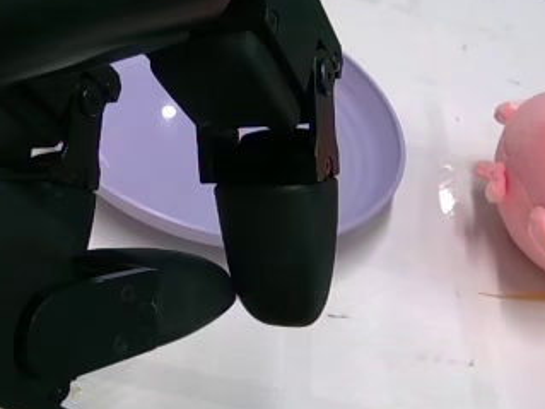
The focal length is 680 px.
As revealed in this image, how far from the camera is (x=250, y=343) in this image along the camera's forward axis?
28.3 cm

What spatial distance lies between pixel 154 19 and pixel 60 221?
42 millimetres

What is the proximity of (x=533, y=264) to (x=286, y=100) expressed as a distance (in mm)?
286

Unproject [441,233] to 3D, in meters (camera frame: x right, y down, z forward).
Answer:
(0.089, 0.015, 0.365)

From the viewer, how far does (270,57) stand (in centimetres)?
12.1

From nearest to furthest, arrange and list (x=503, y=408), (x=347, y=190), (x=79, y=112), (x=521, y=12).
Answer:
(x=79, y=112) < (x=503, y=408) < (x=347, y=190) < (x=521, y=12)

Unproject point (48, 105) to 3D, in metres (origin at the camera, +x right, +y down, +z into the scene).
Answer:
(-0.040, -0.018, 0.119)

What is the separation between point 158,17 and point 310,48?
0.056 meters

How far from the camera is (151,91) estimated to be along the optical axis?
35.5 cm

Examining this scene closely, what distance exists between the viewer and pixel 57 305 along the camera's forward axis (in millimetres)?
101

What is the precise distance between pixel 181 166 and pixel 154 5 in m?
0.255

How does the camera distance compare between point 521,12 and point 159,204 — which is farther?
point 521,12

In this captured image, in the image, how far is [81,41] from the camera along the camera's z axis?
7.1 cm

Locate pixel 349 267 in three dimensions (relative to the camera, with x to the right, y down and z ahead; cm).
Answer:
(3.6, 3.0, 32.9)

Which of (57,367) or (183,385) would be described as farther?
(183,385)

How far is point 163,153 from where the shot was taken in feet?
1.087

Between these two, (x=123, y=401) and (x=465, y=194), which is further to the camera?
(x=465, y=194)

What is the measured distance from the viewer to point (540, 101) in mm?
344

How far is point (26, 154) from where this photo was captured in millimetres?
118

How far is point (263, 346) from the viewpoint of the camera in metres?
0.284

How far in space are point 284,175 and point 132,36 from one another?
2.51 inches

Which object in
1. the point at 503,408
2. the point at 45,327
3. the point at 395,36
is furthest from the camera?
the point at 395,36

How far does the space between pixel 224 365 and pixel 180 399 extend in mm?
24
